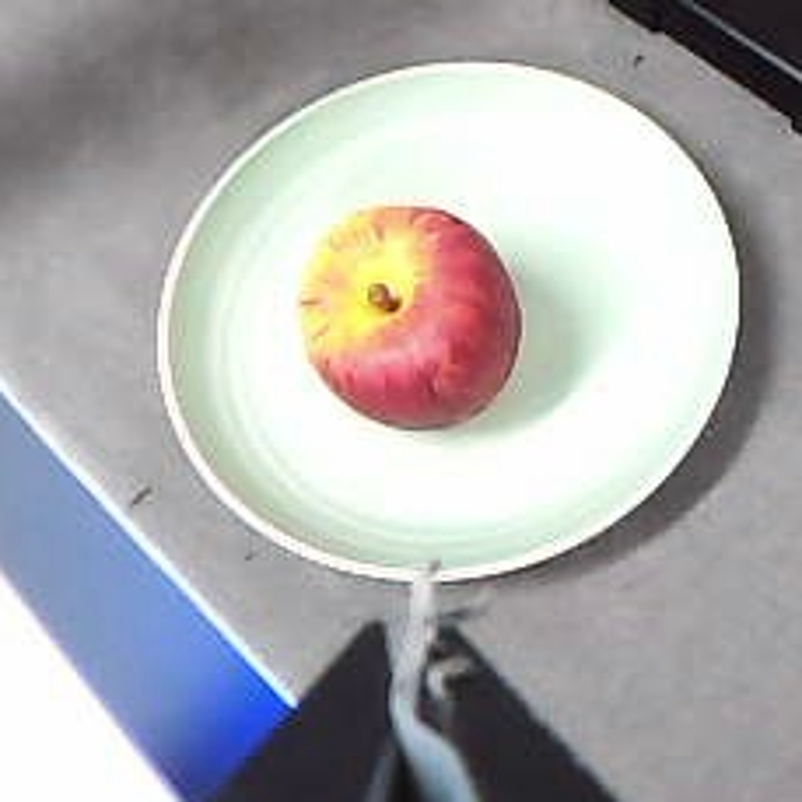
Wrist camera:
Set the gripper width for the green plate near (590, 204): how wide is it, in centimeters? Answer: ~19.8 centimeters
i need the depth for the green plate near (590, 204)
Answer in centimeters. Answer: ~56.2 centimeters
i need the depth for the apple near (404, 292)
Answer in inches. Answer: ~19.4 inches
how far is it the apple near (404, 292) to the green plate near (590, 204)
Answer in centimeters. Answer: ~10.2 centimeters
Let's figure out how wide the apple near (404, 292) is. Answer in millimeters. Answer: ~69 millimeters
